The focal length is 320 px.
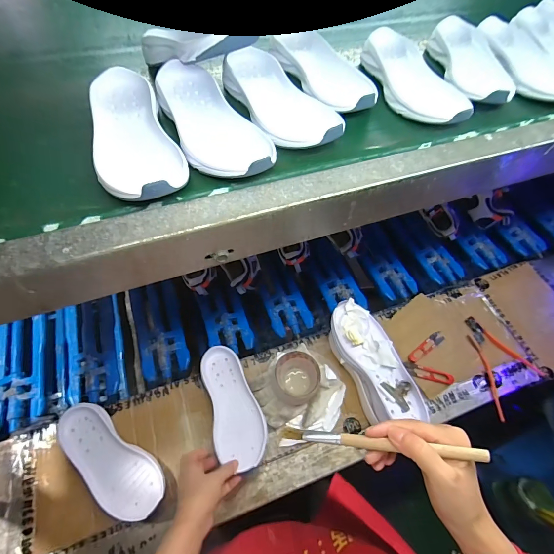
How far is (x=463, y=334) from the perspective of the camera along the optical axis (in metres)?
0.672

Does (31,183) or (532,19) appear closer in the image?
(31,183)

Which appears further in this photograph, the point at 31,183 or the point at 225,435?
the point at 225,435

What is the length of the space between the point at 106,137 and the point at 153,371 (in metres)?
0.462

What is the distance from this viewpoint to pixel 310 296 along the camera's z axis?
0.941 meters

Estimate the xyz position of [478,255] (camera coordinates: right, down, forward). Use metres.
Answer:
(0.535, -0.058, 0.840)

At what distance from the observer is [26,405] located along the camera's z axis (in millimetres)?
611

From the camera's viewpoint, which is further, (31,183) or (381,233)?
(381,233)

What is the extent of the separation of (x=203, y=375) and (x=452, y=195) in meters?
0.503

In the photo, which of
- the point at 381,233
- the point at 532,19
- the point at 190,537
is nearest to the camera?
the point at 190,537

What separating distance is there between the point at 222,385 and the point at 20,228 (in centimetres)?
39.4

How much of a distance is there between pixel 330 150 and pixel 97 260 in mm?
289

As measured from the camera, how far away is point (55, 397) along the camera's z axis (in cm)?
79.3

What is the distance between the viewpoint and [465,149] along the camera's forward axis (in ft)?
1.329

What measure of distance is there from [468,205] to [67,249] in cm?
96.5

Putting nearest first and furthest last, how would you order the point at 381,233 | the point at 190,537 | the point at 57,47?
the point at 190,537 < the point at 57,47 < the point at 381,233

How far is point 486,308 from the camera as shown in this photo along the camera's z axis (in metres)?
0.716

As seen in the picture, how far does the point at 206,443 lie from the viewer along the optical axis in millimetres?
546

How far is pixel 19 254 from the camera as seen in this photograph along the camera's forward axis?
286mm

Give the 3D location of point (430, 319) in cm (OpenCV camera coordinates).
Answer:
(33.1, 9.2, 68.4)

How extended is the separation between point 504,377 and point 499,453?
645mm

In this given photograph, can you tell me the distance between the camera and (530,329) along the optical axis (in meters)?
0.689

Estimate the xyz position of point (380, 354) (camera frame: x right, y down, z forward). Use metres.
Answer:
(0.187, 0.141, 0.574)
